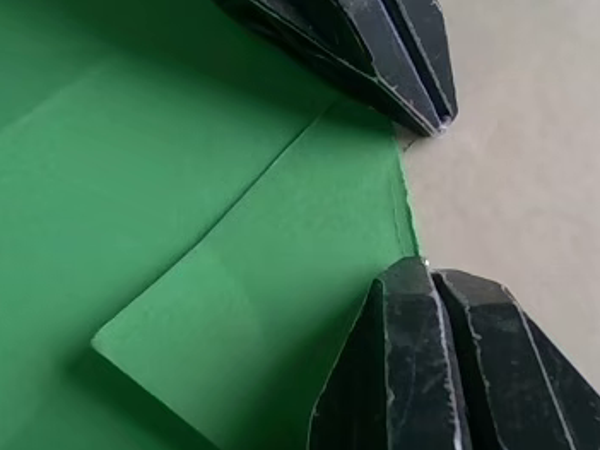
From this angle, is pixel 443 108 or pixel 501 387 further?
pixel 443 108

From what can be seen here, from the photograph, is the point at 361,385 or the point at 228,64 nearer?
the point at 361,385

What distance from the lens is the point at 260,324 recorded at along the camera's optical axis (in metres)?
0.096

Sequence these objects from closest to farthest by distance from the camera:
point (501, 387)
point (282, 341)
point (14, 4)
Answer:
point (501, 387), point (282, 341), point (14, 4)

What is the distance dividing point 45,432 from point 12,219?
0.105 feet

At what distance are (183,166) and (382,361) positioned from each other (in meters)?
0.054

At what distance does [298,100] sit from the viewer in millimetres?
115

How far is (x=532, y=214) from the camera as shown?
10.8cm

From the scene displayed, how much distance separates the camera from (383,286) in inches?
3.13

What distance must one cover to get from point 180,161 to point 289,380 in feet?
0.131

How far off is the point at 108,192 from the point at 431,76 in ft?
0.174

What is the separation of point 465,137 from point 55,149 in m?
0.067

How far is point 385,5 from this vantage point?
10.1cm

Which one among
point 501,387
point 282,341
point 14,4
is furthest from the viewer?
point 14,4

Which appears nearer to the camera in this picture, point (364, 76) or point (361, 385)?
point (361, 385)

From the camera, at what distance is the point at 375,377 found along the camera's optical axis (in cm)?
6.7

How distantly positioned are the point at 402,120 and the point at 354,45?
17 millimetres

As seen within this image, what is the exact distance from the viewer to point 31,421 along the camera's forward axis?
0.302ft

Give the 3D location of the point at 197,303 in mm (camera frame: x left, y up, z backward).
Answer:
(14, -11, -98)

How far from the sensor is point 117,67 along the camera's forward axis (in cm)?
11.6

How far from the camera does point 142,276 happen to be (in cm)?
10.1

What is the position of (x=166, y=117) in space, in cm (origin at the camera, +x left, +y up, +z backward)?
(2.2, 1.8, -11.3)

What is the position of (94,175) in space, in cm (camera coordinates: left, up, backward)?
(3.1, 0.8, -10.8)
